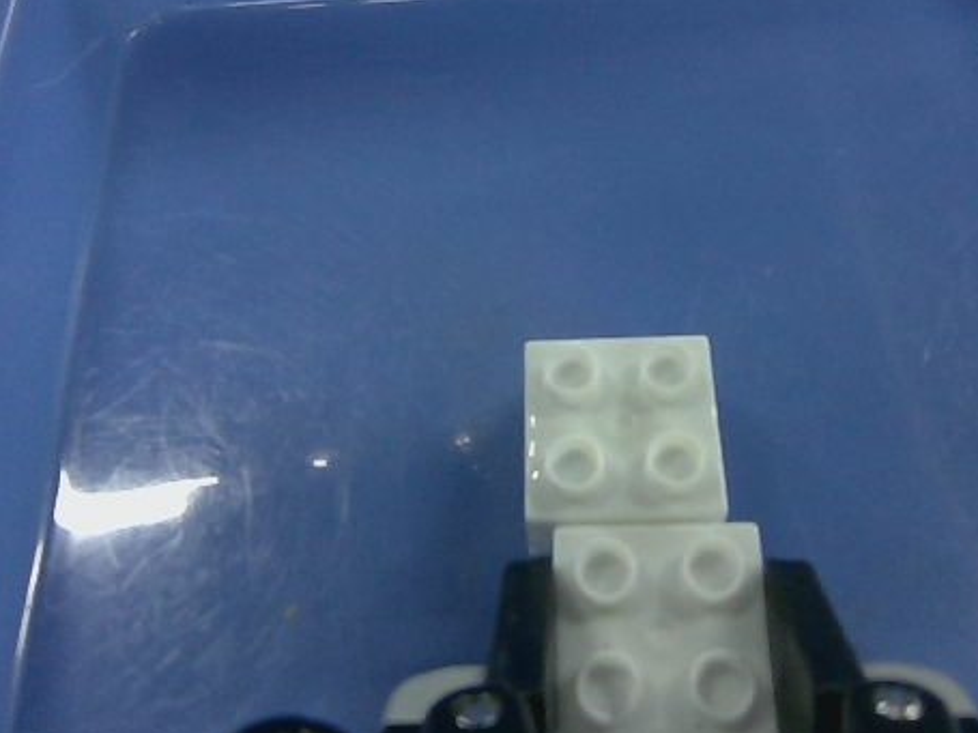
Question: what sideways move puts the gripper in line with the block @ (620, 420)?
Answer: left: 0.6cm

Question: what sideways move puts the gripper in line with the blue tray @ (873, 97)?
Answer: right: 5.4cm

Question: Along the tool's pointing axis, how far past the tip is the blue tray?
Answer: ~7.8cm

Question: Compute the up-down displacement of the blue tray from the gripper's pointing axis in the end effector's frame.
Answer: up: 9.0cm

